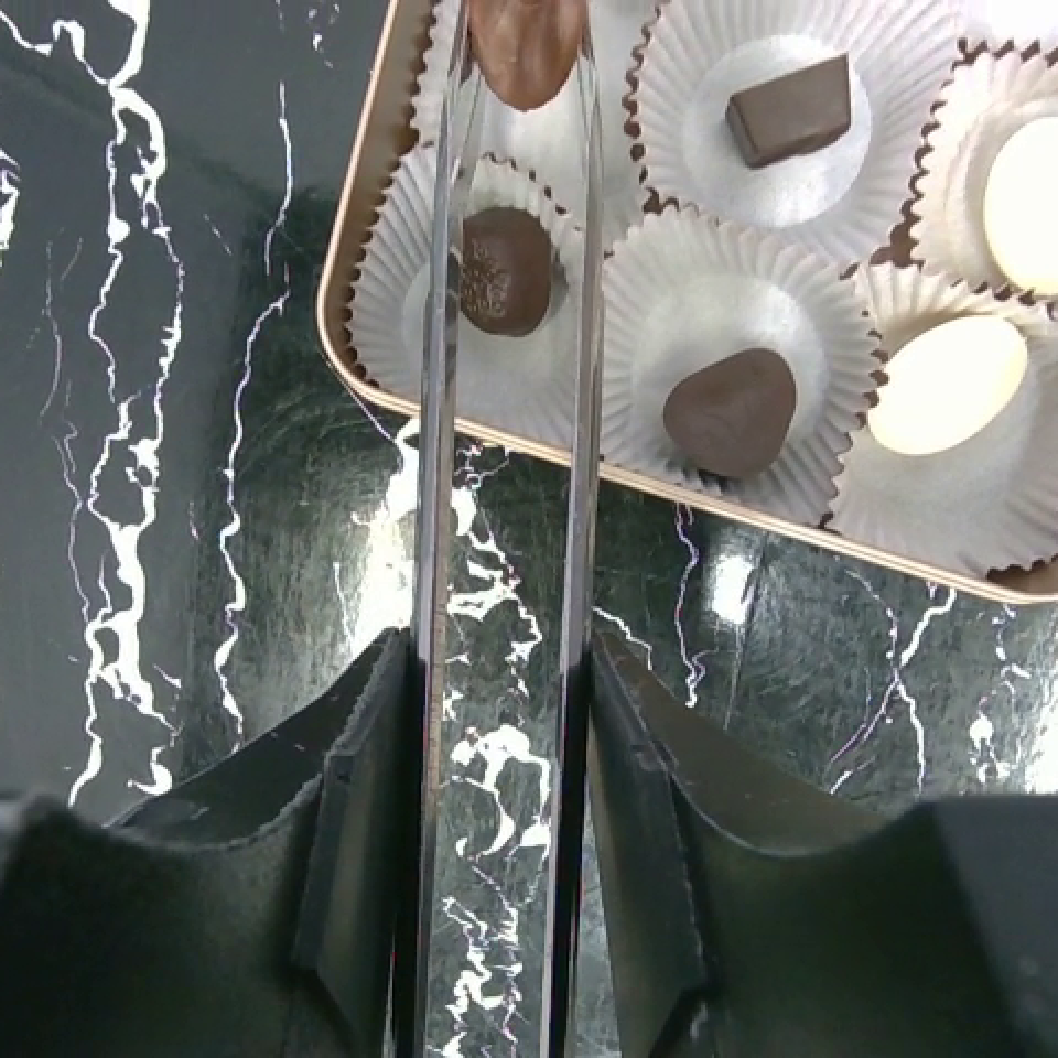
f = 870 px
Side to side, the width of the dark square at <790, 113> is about 0.019m.
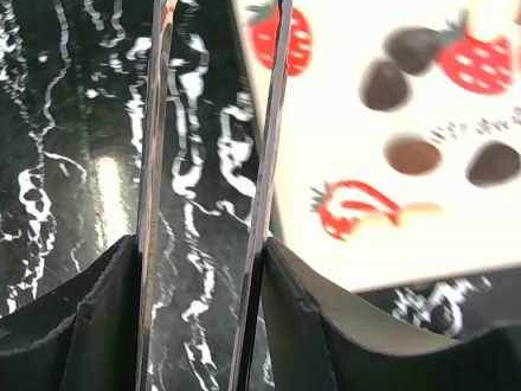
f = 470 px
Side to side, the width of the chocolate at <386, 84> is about 0.031m.
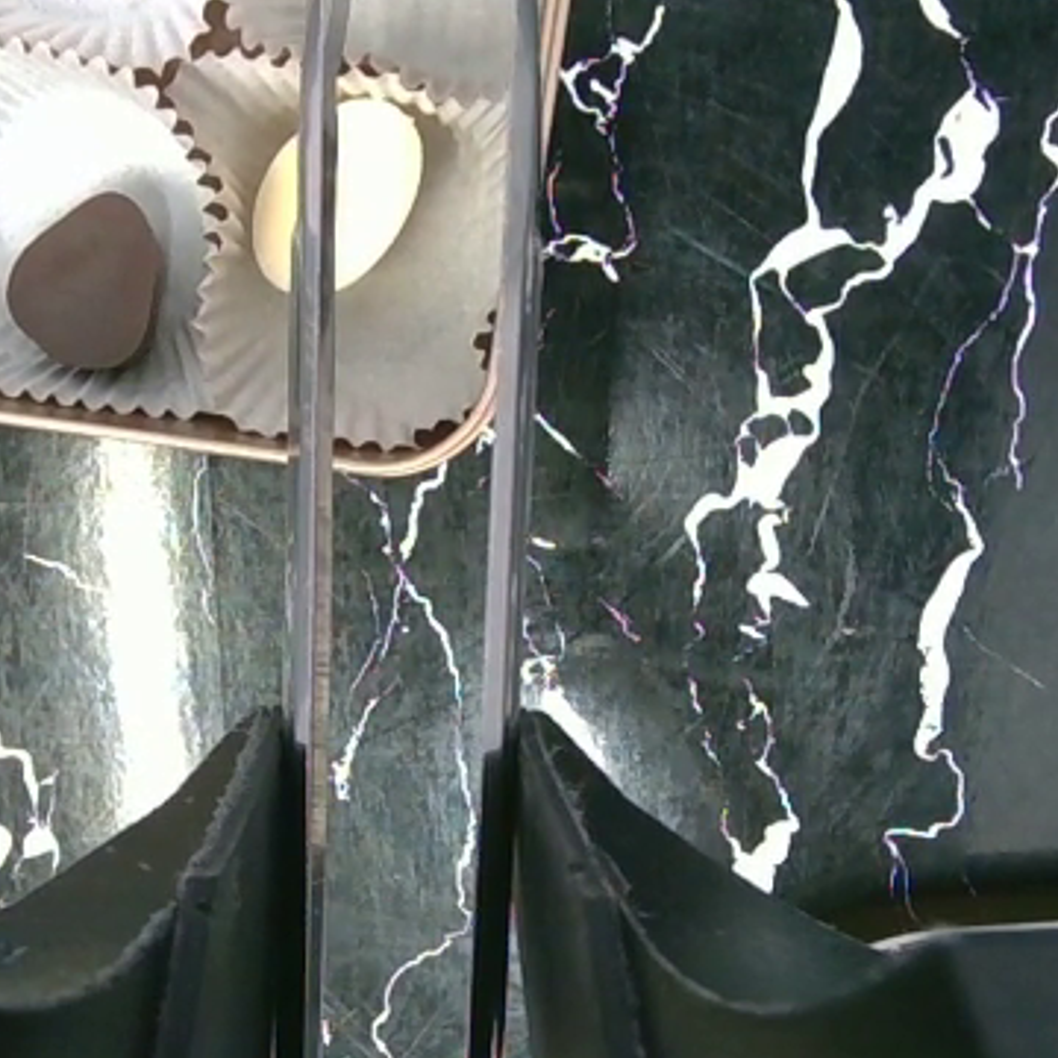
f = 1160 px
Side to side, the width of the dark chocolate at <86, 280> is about 0.032m.
